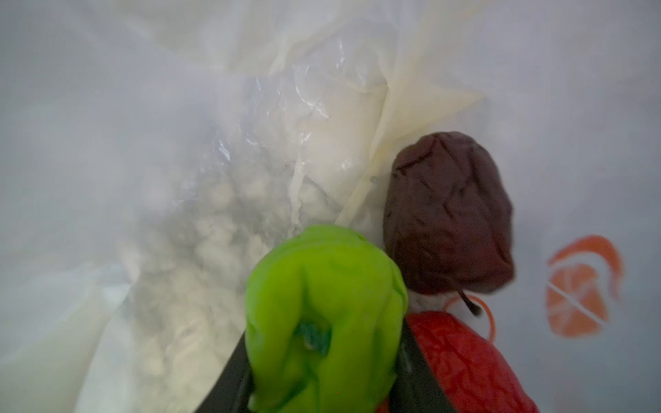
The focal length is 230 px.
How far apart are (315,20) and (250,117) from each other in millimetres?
93

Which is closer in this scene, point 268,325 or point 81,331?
point 268,325

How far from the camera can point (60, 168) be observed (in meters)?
0.17

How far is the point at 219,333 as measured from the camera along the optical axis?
14.6cm

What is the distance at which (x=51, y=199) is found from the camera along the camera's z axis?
6.35 inches

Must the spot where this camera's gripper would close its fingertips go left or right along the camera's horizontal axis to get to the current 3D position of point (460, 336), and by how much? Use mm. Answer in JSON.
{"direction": "right", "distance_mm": 68}

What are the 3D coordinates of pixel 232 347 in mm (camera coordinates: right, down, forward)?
(-56, 85, 144)

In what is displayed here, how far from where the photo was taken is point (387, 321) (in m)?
0.07

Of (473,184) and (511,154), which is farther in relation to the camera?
(511,154)

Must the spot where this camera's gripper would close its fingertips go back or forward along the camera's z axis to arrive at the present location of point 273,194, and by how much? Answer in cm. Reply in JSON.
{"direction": "forward", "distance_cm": 6.7}

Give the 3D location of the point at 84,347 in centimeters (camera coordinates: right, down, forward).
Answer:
(-14.9, 8.6, 14.4)

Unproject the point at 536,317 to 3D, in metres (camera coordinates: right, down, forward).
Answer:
(0.137, 0.070, 0.148)

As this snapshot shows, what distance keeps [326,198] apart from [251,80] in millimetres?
103

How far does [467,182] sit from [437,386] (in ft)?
0.27

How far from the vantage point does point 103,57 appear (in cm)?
18.1

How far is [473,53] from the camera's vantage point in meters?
0.18

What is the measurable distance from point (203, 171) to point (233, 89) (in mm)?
63

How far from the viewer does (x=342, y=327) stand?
67 mm

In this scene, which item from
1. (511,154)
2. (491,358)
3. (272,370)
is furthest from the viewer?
(511,154)

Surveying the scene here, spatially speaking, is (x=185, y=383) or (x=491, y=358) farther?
(x=185, y=383)

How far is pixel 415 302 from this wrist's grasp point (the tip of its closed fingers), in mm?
78

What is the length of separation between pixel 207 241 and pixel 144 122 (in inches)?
3.86

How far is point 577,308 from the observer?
14.9 centimetres

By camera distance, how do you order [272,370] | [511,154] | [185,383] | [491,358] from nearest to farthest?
[272,370] → [491,358] → [185,383] → [511,154]

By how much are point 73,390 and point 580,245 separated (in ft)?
1.10

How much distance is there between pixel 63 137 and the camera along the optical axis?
0.17m

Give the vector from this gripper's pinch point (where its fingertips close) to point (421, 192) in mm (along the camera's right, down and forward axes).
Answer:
(48, -55, 19)
